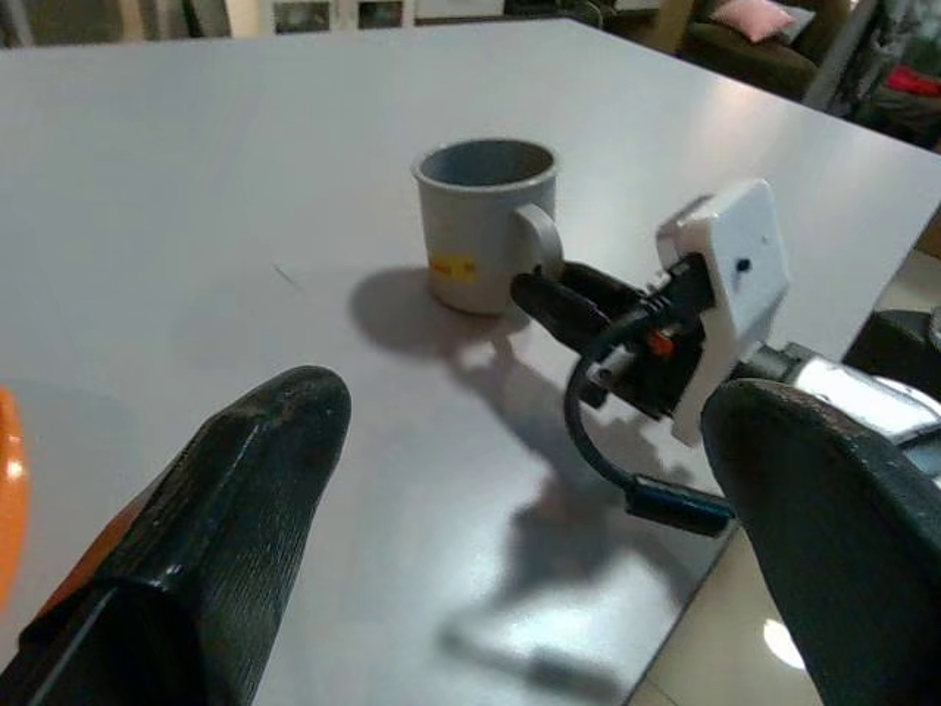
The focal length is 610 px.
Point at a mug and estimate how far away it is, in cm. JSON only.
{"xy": [482, 222], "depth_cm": 30.9}
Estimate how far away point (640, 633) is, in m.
0.224
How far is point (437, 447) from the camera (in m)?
0.274
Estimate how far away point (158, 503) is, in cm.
6.3
